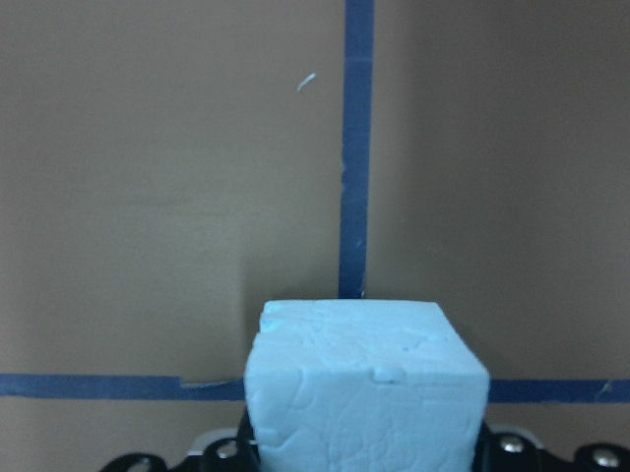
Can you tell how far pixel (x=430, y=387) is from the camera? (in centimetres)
11.2 centimetres.
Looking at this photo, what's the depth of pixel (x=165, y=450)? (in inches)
7.1 inches.
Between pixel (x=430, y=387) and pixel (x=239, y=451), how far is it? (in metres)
0.048 metres.
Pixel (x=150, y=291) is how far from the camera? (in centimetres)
17.0 centimetres.
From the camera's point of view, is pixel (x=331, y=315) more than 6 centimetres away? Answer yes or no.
Yes.
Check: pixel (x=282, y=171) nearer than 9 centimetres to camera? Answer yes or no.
No.
